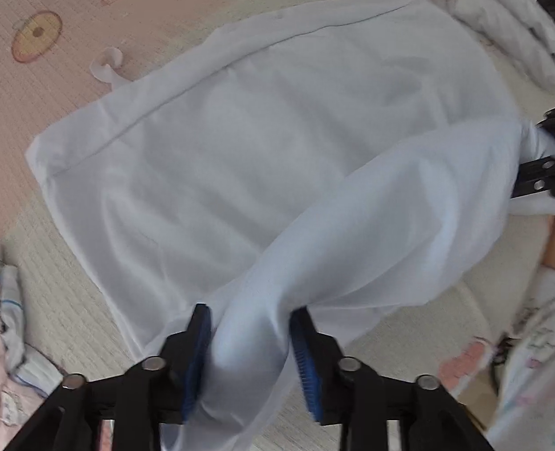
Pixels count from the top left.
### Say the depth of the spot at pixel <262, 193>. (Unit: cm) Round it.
20

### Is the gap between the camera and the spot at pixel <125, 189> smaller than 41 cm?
Yes.

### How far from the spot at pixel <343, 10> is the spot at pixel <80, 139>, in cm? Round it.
29

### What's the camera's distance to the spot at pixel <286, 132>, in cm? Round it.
20

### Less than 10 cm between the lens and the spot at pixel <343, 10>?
No.

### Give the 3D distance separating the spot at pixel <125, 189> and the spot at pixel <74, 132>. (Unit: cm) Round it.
9

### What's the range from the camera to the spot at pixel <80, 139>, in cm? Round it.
20

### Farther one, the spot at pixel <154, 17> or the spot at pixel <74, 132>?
spot at pixel <154, 17>

